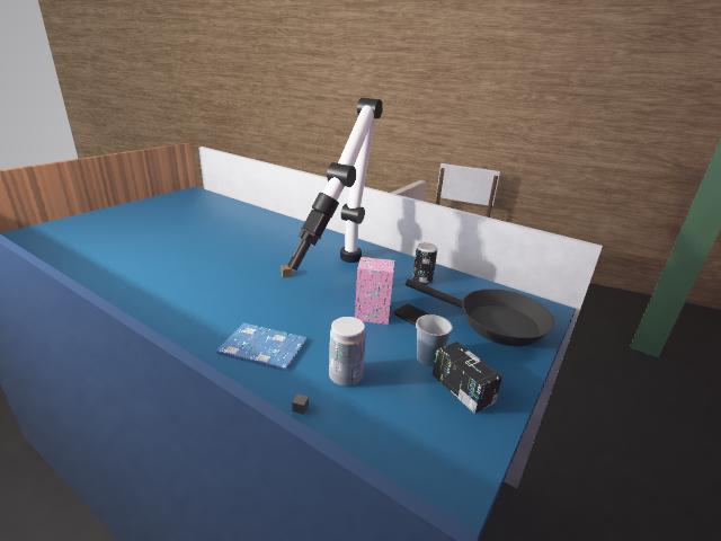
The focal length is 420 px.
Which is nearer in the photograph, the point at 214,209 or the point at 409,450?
the point at 409,450

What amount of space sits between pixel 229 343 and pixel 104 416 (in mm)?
345

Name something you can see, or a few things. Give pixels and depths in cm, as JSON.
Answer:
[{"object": "box", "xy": [466, 377], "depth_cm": 85.9}, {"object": "can", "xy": [425, 263], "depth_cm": 129.3}, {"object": "book", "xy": [263, 346], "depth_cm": 100.1}, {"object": "cup", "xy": [432, 340], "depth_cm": 94.1}]

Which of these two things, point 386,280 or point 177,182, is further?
point 177,182

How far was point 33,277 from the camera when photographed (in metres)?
0.930

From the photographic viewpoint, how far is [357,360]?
88.2 cm

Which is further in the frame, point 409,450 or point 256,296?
point 256,296

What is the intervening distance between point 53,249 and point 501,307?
1.468 metres

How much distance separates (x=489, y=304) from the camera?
1238 millimetres

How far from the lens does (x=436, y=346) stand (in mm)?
950

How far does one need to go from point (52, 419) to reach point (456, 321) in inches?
51.81

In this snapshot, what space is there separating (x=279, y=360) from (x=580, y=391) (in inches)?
75.49

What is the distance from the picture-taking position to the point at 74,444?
1.294 meters

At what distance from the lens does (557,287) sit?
4.354ft

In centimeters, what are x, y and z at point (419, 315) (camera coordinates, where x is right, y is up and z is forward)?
(16.4, -12.3, 116.4)

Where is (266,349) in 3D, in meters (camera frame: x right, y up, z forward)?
(-0.222, -0.187, 0.991)

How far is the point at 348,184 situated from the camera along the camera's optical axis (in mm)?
1130

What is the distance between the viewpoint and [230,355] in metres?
0.973
